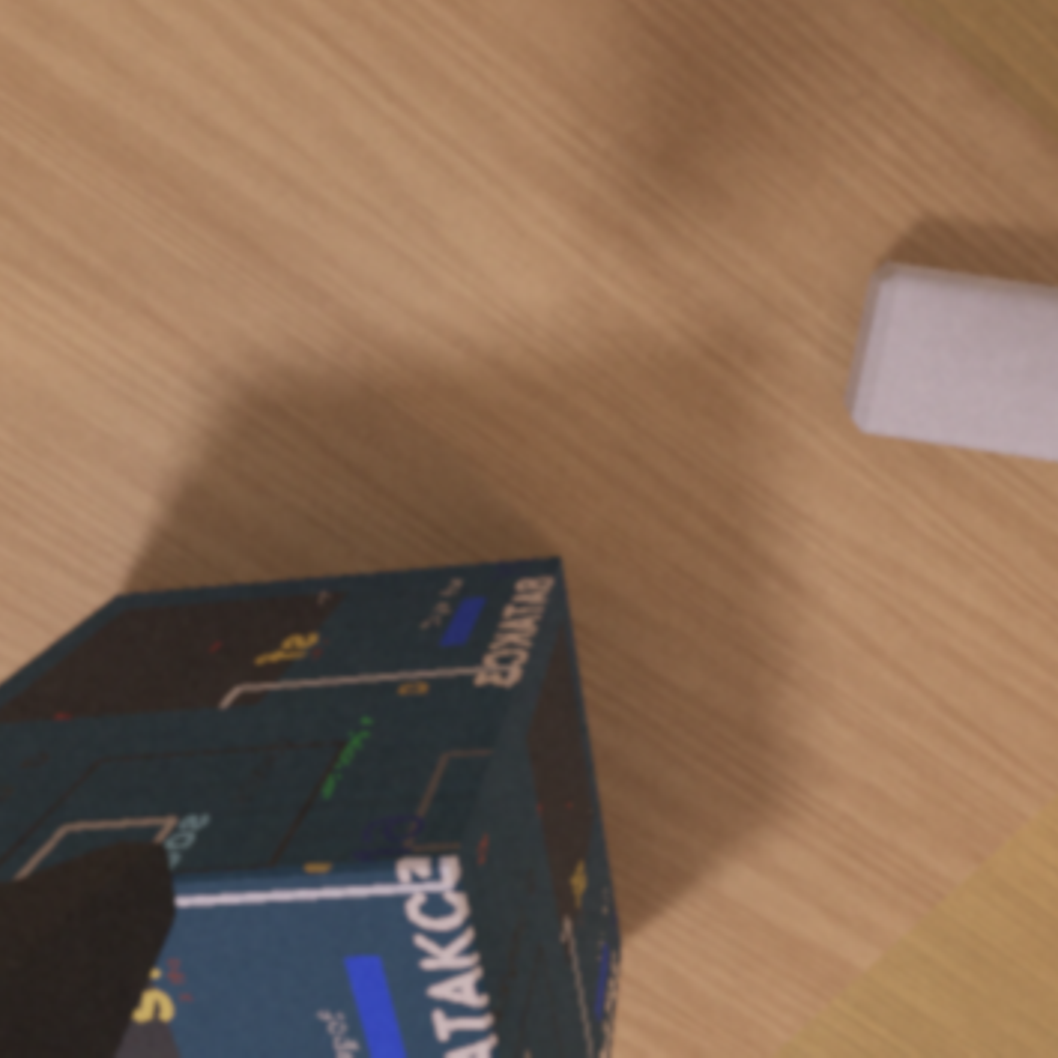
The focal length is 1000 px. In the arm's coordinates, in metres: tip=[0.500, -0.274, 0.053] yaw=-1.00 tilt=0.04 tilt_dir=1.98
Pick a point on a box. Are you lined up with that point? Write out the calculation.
Box: at (291, 814)
Going straight down, the gripper lands at: (674, 535)
Error right in the image ~ -0.048 m
Error up in the image ~ -0.008 m
Image right, in the arm's axes = (cos(yaw), sin(yaw)) = (cos(-1.00), sin(-1.00)) = (0.540, -0.841)
Image up, in the arm's axes = (-sin(yaw), cos(yaw)) = (0.841, 0.540)
Move = error right * image right + error up * image up = -0.048 * (0.540, -0.841) + (-0.008) * (0.841, 0.540) = (-0.033, 0.036) m
New position = tip + move = (0.500, -0.274) + (-0.033, 0.036) = (0.467, -0.238) m
Distance to move = sqrt((-0.033)**2 + 0.036**2) = 0.049 m
Lined up (within 0.02 m)? 0.049 >= 0.02, so no
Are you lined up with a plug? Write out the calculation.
Plug: at (990, 363)
Going straight down, the gripper lands at: (674, 535)
Error right in the image ~ 0.054 m
Error up in the image ~ 0.041 m
Image right, in the arm's axes = (cos(yaw), sin(yaw)) = (cos(-1.00), sin(-1.00)) = (0.540, -0.841)
Image up, in the arm's axes = (-sin(yaw), cos(yaw)) = (0.841, 0.540)
Move = error right * image right + error up * image up = 0.054 * (0.540, -0.841) + 0.041 * (0.841, 0.540) = (0.064, -0.023) m
New position = tip + move = (0.500, -0.274) + (0.064, -0.023) = (0.564, -0.297) m
Distance to move = sqrt(0.064**2 + (-0.023)**2) = 0.068 m
Lined up (within 0.02 m)? 0.068 >= 0.02, so no
